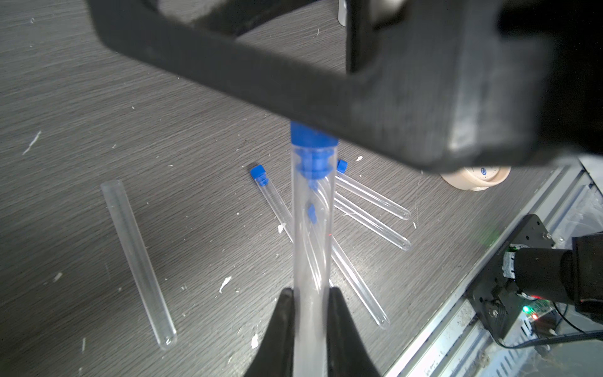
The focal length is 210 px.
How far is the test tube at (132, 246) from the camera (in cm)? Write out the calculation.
Physical span ≈ 15.3 cm
Edge pixels: (109, 181), (170, 348)
Span in pixels = √((170 - 109)² + (348 - 181)²) = 178 px
Distance = focal length × physical span / span in pixels = 210 × 15.3 / 178 = 18.1 cm
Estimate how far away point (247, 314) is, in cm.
20.8
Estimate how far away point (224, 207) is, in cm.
22.4
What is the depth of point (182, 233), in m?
0.21
